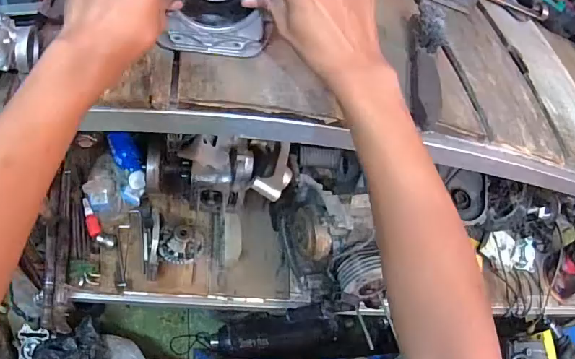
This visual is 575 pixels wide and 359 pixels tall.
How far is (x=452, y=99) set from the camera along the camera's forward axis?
50.6cm

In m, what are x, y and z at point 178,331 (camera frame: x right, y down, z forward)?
(-0.331, 0.469, 1.294)

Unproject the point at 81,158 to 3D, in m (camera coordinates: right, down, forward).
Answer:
(-0.462, -0.060, 0.943)

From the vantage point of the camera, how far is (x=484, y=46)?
0.637 metres

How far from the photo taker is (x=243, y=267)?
37.15 inches

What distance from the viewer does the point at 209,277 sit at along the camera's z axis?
0.910 metres

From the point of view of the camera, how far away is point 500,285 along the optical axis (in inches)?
45.30

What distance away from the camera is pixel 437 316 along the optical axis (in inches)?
11.27

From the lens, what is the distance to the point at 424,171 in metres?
0.322

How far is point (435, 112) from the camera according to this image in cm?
44.7

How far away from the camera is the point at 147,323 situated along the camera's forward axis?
1287mm
